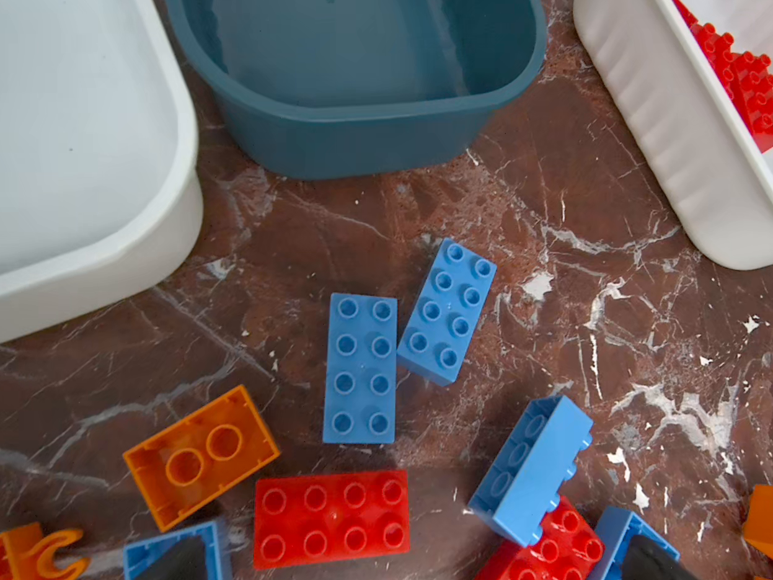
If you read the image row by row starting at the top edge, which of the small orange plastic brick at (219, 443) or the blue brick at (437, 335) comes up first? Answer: the blue brick
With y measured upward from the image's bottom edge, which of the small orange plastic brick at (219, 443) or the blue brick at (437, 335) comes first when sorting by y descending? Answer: the blue brick
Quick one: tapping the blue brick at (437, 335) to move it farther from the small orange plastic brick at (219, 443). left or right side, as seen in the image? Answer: left
